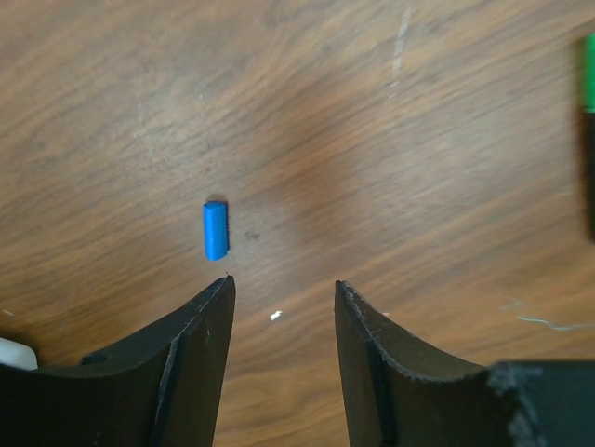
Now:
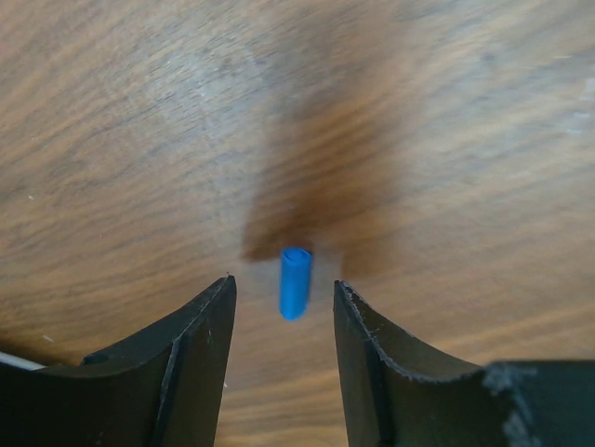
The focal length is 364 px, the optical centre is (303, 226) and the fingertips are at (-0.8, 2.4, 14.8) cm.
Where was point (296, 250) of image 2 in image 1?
[215, 202]
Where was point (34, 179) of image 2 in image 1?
[2, 161]
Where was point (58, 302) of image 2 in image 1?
[18, 274]
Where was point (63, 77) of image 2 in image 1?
[27, 77]
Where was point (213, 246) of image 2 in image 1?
[150, 206]
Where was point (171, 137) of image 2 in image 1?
[113, 118]
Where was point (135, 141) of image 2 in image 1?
[85, 123]
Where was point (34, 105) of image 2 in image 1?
[4, 100]
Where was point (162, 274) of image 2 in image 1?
[109, 236]
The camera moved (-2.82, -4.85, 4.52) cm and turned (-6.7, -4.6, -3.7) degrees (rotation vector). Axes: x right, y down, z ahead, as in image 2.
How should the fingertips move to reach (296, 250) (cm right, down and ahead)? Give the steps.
Match in image 1: (215, 202)
Lens distortion: small
With the camera's turn undone = (215, 202) rotated by (6.7, 4.6, 3.7) degrees = (247, 155)
Parallax in y = 155 - 250 = -95 px
Pixels from centre = 155 - 226 = -71 px
Depth = (focal length × move down - pixels from centre × move ahead) / parallax = (364 × (-4.85) - (-71) × 4.52) / (-95) = (-1765.4 - (-320.92)) / (-95) = -1444.48 / (-95) = 15.2 cm
Right of the camera = (x - centre x) × depth / focal length = (296 - 303) × 15.2 / 364 = -0.3 cm
Down from the camera = (y - centre y) × depth / focal length = (250 - 226) × 15.2 / 364 = 1.0 cm
Offset = (right, down, depth) - fingertips = (-0.3, 1.0, 15.2) - (-0.8, 2.4, 14.8) = (0.5, -1.4, 0.4) cm
Would closing now pinch that exact spot? maybe
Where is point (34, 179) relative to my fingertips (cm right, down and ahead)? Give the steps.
Match in image 1: (2, 161)
Lens distortion: small
With the camera's turn undone = (2, 161) rotated by (6.7, 4.6, 3.7) degrees = (46, 103)
Parallax in y = 103 - 179 = -76 px
Pixels from centre = 103 - 226 = -123 px
Depth = (focal length × move down - pixels from centre × move ahead) / parallax = (364 × (-4.85) - (-123) × 4.52) / (-76) = (-1765.4 - (-555.96)) / (-76) = -1209.44 / (-76) = 15.9 cm
Right of the camera ≈ -11.9 cm
Down from the camera ≈ -2.1 cm
Offset = (right, down, depth) - fingertips = (-11.9, -2.1, 15.9) - (-0.8, 2.4, 14.8) = (-11.1, -4.5, 1.1) cm
Would closing now pinch that exact spot? no
